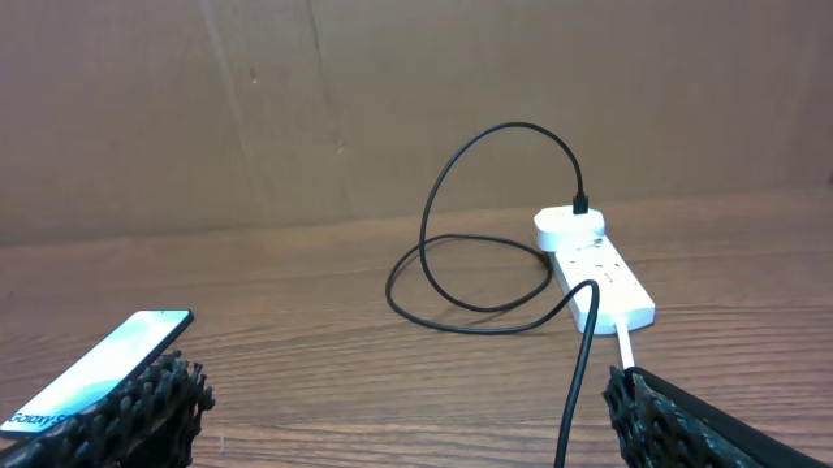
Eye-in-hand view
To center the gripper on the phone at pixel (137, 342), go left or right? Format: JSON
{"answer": "left"}
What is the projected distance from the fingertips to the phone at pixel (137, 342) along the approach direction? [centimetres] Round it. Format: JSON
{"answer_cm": 27}
